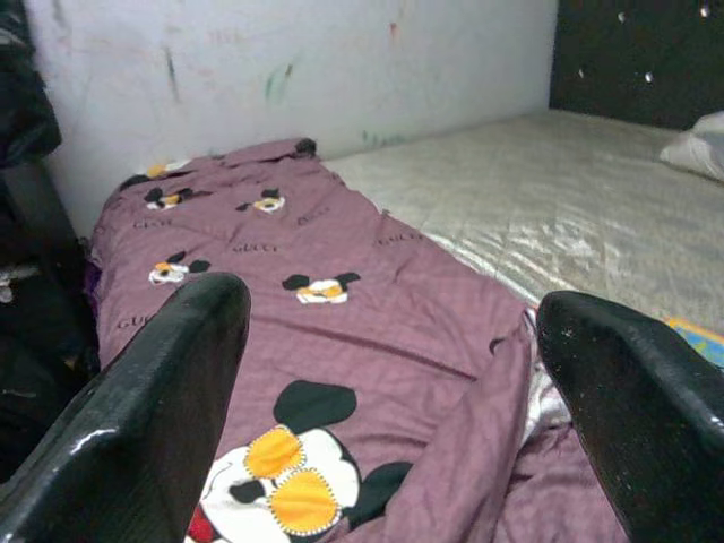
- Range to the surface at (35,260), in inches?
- Around 40.9 in.
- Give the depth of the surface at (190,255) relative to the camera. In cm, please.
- Around 100.1 cm.
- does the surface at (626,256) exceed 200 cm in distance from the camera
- Nope.
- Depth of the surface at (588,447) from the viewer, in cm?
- Around 8.6 cm.
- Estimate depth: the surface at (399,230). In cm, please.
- Around 101.2 cm.
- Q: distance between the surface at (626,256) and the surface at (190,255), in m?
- Around 0.888 m.
